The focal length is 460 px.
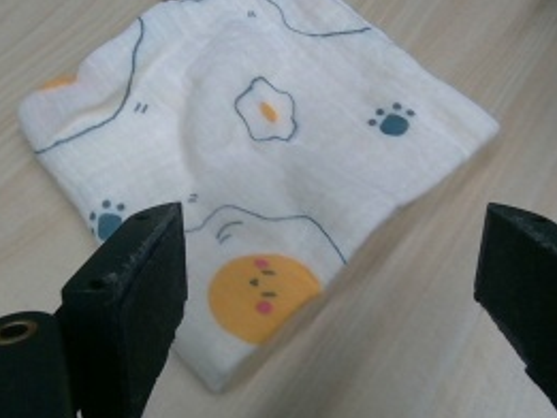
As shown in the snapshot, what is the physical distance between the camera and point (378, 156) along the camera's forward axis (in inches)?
7.06

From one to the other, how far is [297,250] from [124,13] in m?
0.16

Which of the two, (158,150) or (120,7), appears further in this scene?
(120,7)

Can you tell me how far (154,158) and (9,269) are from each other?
0.07 m

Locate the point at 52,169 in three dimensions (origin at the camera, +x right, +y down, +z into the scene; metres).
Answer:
(-0.091, -0.016, 0.189)

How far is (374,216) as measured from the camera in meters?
0.17

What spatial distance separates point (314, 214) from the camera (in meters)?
0.17

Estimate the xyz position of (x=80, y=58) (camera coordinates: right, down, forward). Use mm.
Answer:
(-97, -74, 228)

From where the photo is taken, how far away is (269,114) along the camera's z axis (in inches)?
7.64

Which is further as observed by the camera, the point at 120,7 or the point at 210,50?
the point at 120,7

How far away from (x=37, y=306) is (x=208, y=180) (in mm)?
77

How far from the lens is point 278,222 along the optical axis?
17.4 cm

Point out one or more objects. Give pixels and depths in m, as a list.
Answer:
- cream cloth [267,152]: 0.187 m

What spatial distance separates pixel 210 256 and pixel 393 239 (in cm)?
6.9

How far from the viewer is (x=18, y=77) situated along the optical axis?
8.81 inches

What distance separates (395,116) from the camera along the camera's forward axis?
7.29 inches

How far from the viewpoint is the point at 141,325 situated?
76mm

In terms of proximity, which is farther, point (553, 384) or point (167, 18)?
point (167, 18)
